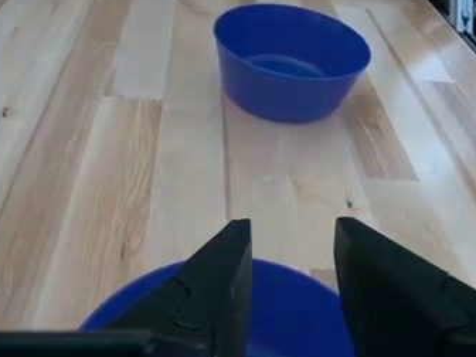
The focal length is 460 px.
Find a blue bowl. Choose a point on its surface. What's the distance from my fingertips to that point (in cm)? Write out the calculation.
Where the fingertips would meet: at (297, 241), depth ≈ 11.0 cm
Blue bowl: at (295, 57), depth ≈ 40.7 cm
Ahead = object depth - fingertip depth = 40.7 - 11.0 = 29.7 cm
Right of the fingertips ≈ 2.5 cm
Down from the fingertips ≈ -11.1 cm
Distance = √(ahead² + right² + down²) = √(29.7² + 2.5² + (-11.1)²) = 31.8 cm
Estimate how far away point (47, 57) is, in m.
0.36
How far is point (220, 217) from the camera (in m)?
0.26
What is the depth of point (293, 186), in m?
0.29
